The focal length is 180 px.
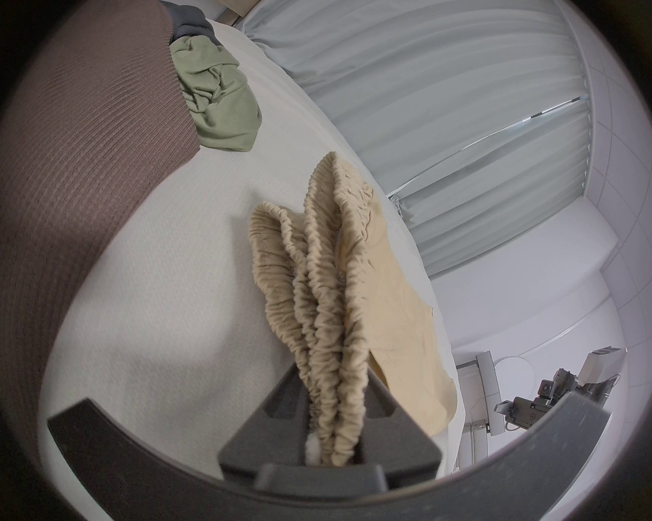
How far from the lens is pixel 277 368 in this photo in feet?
0.26

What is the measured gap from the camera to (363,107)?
78.5 cm

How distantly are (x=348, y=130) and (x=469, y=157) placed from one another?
872 mm

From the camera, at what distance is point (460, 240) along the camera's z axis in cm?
149.5

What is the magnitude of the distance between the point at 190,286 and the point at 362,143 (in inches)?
47.14

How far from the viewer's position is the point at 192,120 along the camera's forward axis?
7.3 cm

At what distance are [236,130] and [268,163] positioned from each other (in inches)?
1.81

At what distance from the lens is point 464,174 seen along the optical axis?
3.302 ft

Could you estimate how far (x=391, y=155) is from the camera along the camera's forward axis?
100.8cm

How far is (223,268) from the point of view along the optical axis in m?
0.08

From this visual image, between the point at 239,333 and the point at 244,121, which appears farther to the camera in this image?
the point at 244,121

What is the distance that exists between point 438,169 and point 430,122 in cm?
34.2

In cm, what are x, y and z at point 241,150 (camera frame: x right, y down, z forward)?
(-6.7, -8.8, 11.8)

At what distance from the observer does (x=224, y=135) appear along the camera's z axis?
0.310ft

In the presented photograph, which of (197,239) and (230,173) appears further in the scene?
(230,173)

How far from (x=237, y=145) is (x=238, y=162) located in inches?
0.57

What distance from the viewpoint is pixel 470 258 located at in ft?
5.61

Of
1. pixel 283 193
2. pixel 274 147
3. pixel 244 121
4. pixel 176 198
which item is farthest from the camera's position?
pixel 274 147

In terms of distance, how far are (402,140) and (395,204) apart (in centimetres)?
49.0

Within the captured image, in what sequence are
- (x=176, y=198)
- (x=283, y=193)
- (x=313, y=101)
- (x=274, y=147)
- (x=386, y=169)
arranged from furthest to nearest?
(x=386, y=169) → (x=313, y=101) → (x=274, y=147) → (x=283, y=193) → (x=176, y=198)

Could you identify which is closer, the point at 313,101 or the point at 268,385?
the point at 268,385

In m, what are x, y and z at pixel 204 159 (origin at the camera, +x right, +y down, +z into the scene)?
(-0.078, -0.065, 0.090)

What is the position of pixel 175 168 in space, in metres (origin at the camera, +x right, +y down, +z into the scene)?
(-0.078, -0.048, 0.067)
